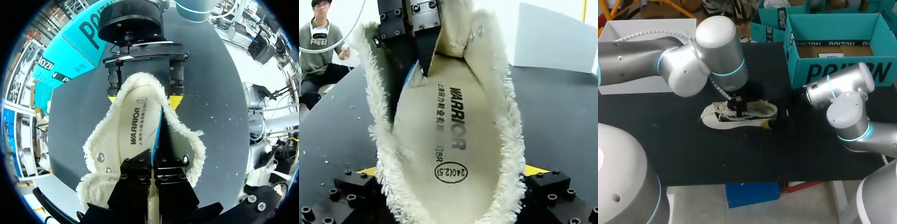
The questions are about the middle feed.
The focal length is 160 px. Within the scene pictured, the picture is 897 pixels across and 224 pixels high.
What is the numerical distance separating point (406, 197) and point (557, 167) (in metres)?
0.125

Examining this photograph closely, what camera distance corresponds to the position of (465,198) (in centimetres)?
7.1

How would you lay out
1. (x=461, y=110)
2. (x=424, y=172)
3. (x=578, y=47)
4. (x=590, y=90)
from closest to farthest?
(x=424, y=172) → (x=461, y=110) → (x=590, y=90) → (x=578, y=47)

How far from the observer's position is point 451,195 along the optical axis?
0.072 meters

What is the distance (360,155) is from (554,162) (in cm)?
17.5

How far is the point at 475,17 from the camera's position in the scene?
106mm

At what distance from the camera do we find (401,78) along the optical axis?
118 millimetres

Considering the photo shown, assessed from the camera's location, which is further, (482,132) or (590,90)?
(590,90)

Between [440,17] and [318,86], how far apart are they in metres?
1.516

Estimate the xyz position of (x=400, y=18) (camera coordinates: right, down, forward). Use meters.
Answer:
(-0.035, -0.068, 0.099)

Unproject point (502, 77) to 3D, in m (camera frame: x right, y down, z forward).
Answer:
(0.032, -0.021, 0.091)

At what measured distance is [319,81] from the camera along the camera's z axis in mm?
1057

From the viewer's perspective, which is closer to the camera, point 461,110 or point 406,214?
point 406,214

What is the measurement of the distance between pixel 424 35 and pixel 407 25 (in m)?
0.018

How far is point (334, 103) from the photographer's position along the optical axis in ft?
0.661

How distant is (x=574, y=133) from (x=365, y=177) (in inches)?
7.99

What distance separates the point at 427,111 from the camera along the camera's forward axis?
9.9 cm

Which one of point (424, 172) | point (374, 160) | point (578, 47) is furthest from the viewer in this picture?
point (578, 47)

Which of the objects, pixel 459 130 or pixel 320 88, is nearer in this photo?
pixel 459 130

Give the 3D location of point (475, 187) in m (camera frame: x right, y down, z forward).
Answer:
(0.013, 0.039, 0.075)

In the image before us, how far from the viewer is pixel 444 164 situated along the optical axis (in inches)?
3.25

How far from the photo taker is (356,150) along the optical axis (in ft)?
0.432

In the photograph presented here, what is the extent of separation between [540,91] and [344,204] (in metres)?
0.270
